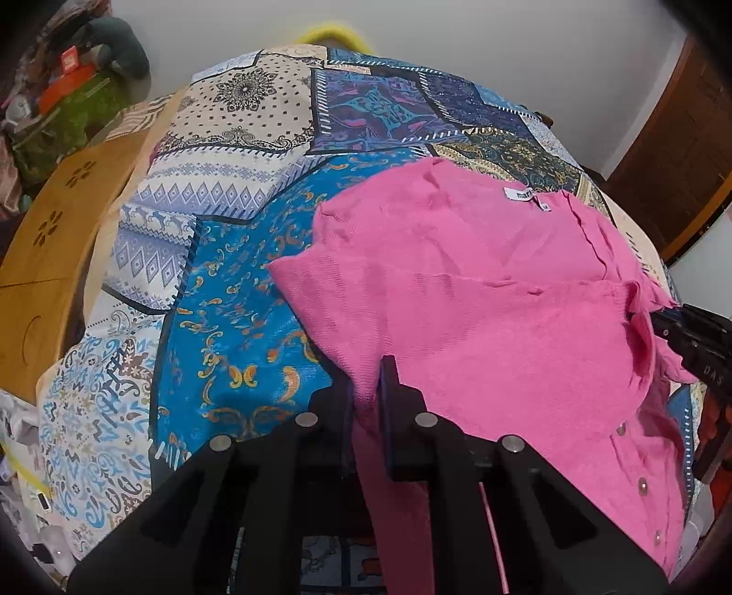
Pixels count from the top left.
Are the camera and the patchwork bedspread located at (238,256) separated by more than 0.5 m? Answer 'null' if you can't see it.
no
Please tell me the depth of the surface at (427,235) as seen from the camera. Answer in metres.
about 0.152 m
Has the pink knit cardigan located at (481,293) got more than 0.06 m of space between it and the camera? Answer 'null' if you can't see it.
yes
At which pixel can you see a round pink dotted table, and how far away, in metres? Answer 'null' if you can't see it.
null
